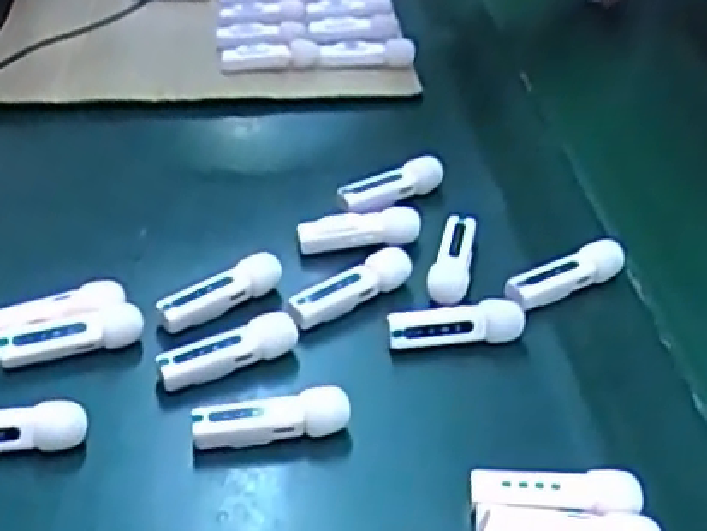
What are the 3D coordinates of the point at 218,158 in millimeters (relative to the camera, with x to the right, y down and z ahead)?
(-86, -68, 606)

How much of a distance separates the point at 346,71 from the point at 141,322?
0.910 feet

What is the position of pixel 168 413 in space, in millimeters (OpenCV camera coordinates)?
(-81, 65, 416)

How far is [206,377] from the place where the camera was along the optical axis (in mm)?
422

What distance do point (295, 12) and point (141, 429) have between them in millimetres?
394

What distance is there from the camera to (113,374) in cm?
42.9

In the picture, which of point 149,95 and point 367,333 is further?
point 149,95

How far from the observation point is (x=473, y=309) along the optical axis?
442 mm

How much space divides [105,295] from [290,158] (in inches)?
7.98

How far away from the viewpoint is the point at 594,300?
48.4cm

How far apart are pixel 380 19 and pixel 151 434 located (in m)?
0.391

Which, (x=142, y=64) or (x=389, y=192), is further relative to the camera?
(x=142, y=64)

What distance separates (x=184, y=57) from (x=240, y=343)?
34.8cm

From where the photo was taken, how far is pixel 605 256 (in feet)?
1.596

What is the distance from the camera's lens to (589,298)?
483 mm

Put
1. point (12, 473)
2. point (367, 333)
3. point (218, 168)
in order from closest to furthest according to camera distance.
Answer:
point (12, 473) < point (367, 333) < point (218, 168)

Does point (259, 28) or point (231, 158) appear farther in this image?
point (259, 28)

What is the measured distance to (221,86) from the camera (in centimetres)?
63.9

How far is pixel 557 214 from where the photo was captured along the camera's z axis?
51.4 cm

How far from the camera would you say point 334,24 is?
681 millimetres

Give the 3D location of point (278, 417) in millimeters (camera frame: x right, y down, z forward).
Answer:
(-31, 62, 390)

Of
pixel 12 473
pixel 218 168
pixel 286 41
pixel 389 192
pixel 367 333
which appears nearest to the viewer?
pixel 12 473

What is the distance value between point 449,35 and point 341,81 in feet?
0.457
